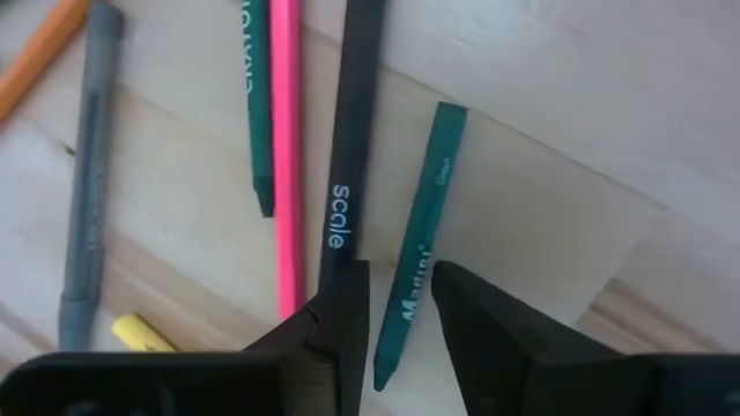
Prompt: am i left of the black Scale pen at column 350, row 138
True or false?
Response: False

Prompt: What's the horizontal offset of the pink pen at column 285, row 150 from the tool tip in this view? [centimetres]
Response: It's 3.4 centimetres left.

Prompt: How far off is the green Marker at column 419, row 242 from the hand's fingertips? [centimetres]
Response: It measures 1.6 centimetres.

